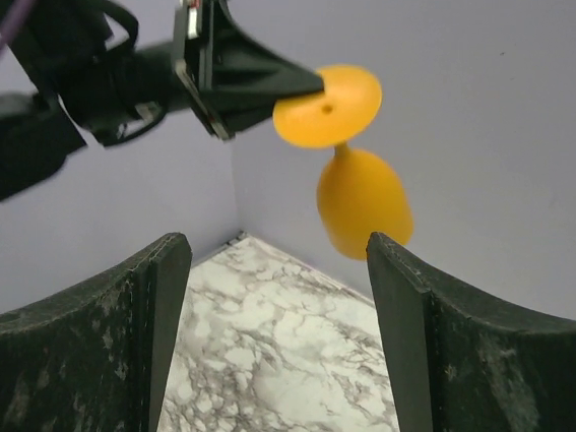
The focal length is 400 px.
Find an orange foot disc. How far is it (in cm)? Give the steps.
Position in the image: (319, 121)
Edge pixels: (287, 142), (373, 75)
Span in pixels = √((373 - 287)² + (142 - 75)²) = 109 px
Actual span ≈ 7.4 cm
Distance from the camera = focal length · actual span / span in pixels = 400 · 7.4 / 109 = 27.2 cm
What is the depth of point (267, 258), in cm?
92.7
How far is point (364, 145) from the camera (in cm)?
65.7
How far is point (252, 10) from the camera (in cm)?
69.8
